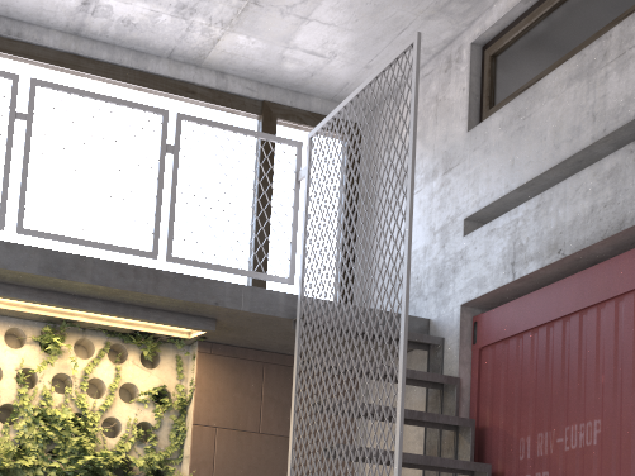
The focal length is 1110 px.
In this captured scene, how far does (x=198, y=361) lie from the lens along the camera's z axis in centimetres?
745

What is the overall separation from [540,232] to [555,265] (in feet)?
0.77

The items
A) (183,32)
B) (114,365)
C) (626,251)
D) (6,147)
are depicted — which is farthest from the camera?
(183,32)

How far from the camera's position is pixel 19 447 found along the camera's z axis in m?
7.06

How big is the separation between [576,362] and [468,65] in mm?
2385

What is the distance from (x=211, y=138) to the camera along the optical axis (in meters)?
8.23

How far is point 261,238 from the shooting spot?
813 cm

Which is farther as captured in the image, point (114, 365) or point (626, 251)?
point (114, 365)

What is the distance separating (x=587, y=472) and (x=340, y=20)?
349cm

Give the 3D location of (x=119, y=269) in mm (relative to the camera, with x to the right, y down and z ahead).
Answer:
(-1153, 176, 6549)

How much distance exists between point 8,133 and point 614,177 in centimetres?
332

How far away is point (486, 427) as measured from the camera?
669cm

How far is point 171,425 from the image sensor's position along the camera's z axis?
743 cm

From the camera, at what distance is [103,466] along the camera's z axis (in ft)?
23.1

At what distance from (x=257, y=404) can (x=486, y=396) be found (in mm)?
1633

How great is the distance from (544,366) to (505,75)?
6.58 feet

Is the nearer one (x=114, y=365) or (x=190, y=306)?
(x=190, y=306)

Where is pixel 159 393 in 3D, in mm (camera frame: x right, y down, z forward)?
(-1093, 1052, 7612)

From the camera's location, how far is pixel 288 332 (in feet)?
23.7

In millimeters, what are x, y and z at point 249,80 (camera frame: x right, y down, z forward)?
(-505, -1110, 8475)

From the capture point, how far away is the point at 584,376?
5.96 m

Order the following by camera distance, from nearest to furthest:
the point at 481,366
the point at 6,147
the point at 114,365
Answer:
the point at 6,147
the point at 481,366
the point at 114,365

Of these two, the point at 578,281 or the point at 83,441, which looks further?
the point at 83,441
